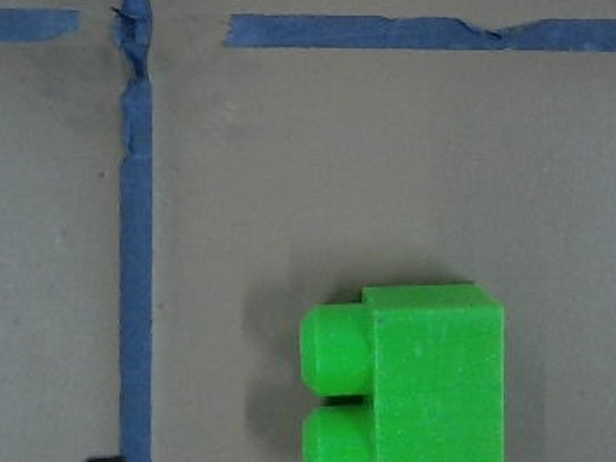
Judging from the image, how far is pixel (120, 111) from pixel (154, 64) in mm? A rough figure will do. Tell me briefly. Somewhere around 18 mm.
Less than 100 mm from the camera: is that where pixel (461, 210) is? (yes/no) no
Work out how far pixel (340, 227) is from the camera's viewpoint. Answer in mm. A rough figure will do. Tell me briefly. Approximately 259 mm.
What is the depth value of pixel (154, 64) in mm? A rough figure will do. Tell me briefly. About 249 mm from the camera.
Pixel (120, 111) is how far from the camera in mm? A rough figure will do. Tell me briefly. 251 mm, roughly.
What's the depth of pixel (149, 0) in this frame in mm? A rough figure will do. Tell me briefly. Roughly 246 mm from the viewpoint.
